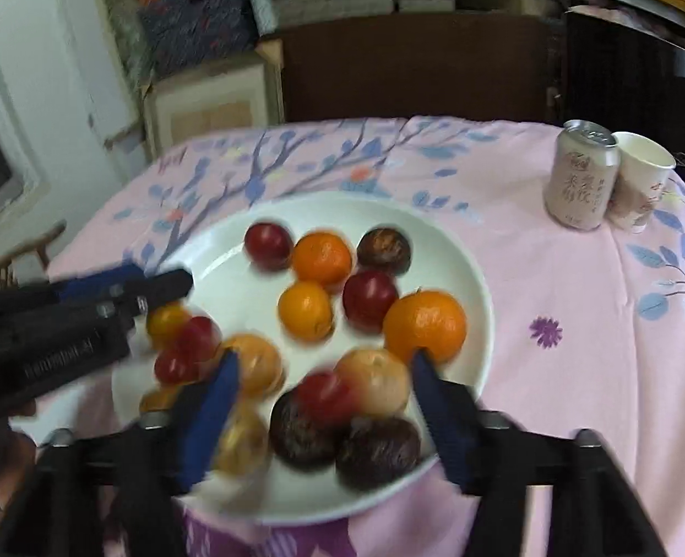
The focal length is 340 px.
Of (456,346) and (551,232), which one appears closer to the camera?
(456,346)

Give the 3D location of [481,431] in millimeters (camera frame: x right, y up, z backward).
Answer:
(36, -39, -76)

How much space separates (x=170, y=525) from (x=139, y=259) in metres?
0.351

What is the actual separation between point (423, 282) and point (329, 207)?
0.109 metres

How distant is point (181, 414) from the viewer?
3.14 inches

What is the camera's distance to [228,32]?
959 mm

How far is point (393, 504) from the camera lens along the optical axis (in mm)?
148

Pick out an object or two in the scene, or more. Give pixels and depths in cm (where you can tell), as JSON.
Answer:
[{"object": "plate", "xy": [435, 233], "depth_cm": 23.9}, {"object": "drink can", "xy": [581, 173], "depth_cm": 22.6}, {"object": "blurred red fruit", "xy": [327, 396], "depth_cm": 14.8}, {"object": "paper cup", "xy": [641, 181]}]

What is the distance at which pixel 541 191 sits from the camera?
30.9cm

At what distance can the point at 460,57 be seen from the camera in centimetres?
77.2

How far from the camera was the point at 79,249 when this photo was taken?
14.15 inches

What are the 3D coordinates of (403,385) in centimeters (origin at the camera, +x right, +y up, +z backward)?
(3.0, -5.3, -16.1)

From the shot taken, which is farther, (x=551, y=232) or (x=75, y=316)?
(x=551, y=232)

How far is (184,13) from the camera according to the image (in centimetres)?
91.7

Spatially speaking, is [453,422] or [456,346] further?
[456,346]

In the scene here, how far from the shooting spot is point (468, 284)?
204mm

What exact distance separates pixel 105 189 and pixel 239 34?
80.8 centimetres

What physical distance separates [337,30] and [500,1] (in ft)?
1.694
